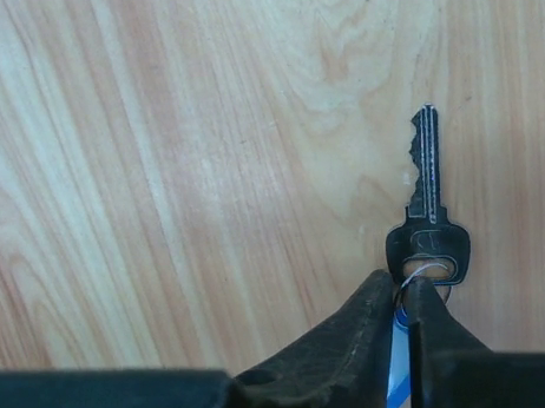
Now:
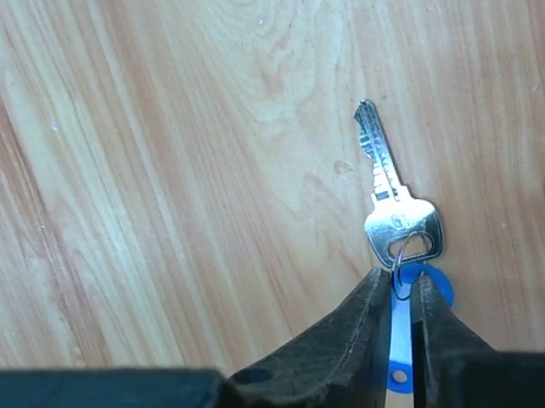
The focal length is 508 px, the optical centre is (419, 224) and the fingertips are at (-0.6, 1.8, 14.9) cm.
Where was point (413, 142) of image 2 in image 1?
[492, 149]
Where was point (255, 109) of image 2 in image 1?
[307, 94]
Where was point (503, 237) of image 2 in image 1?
out of view
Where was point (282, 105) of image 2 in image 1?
[343, 94]
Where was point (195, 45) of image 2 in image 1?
[233, 5]
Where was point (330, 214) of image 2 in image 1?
[386, 222]
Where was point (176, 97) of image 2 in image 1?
[197, 68]
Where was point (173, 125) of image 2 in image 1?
[189, 103]
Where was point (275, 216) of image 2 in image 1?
[315, 222]
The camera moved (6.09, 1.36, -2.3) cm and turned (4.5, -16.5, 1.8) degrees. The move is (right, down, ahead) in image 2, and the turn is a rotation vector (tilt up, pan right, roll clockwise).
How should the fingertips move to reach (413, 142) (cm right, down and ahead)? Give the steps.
Same point in image 1: (492, 149)
Lens distortion: small
Without the rotation = (492, 149) rotated by (-4.5, 16.5, -1.8) degrees = (649, 180)
Parallax in x = 649 - 413 = 236 px
Pixels from centre = 649 - 419 = 230 px
Depth = (focal length × move right - pixels from centre × move ahead) / parallax = (508 × 6.09 - 230 × (-2.3)) / 236 = (3093.72 - (-529)) / 236 = 3622.72 / 236 = 15.4 cm
Right of the camera = (x - centre x) × depth / focal length = (413 - 419) × 15.4 / 508 = -0.2 cm
Down from the camera = (y - centre y) × depth / focal length = (142 - 224) × 15.4 / 508 = -2.5 cm
Offset = (right, down, depth) - fingertips = (-0.2, -2.5, 15.4) - (-0.6, 1.8, 14.9) = (0.4, -4.3, 0.5) cm
Between the fingers? no
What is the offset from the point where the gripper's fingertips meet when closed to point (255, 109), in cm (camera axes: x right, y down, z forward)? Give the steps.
Same point in image 1: (307, 94)
Lens distortion: small
Without the rotation = (307, 94) rotated by (-4.5, 16.5, -1.8) degrees = (453, 140)
Parallax in x = 453 - 255 = 198 px
Pixels from centre = 453 - 419 = 34 px
Depth = (focal length × move right - pixels from centre × move ahead) / parallax = (508 × 6.09 - 34 × (-2.3)) / 198 = (3093.72 - (-78.2)) / 198 = 3171.92 / 198 = 16.0 cm
Right of the camera = (x - centre x) × depth / focal length = (255 - 419) × 16.0 / 508 = -5.2 cm
Down from the camera = (y - centre y) × depth / focal length = (109 - 224) × 16.0 / 508 = -3.6 cm
Offset = (right, down, depth) - fingertips = (-5.2, -3.6, 16.0) - (-0.6, 1.8, 14.9) = (-4.6, -5.4, 1.1) cm
Between the fingers? no
